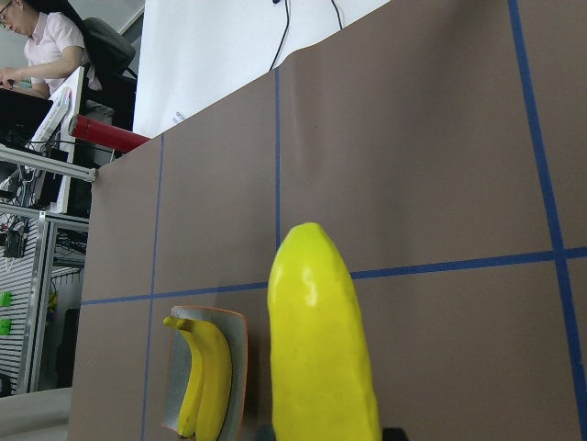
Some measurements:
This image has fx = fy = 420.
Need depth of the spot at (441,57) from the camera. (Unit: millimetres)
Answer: approximately 558 millimetres
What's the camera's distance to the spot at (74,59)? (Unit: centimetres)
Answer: approximately 214.6 centimetres
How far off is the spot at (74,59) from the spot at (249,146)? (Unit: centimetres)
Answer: approximately 181.9 centimetres
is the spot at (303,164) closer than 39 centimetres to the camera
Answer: no
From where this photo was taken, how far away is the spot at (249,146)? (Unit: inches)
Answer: approximately 31.7 inches
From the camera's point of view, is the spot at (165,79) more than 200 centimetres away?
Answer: no
